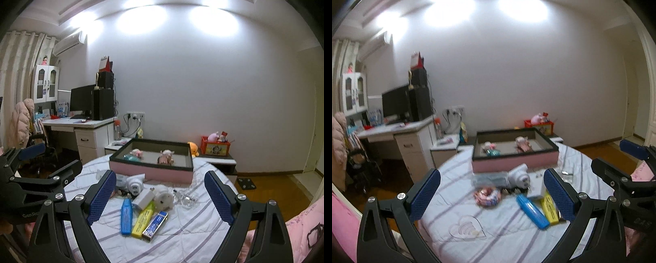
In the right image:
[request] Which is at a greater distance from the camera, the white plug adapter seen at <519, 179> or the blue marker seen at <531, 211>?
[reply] That's the white plug adapter.
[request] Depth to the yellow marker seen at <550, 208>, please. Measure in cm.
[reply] It's 20.4 centimeters away.
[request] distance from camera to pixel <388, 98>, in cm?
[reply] Looks like 119.8 centimeters.
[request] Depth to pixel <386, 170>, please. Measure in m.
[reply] About 1.475 meters from the camera.
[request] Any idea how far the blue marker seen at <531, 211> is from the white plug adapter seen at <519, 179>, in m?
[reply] Close to 0.086 meters.
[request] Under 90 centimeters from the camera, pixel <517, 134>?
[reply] Yes
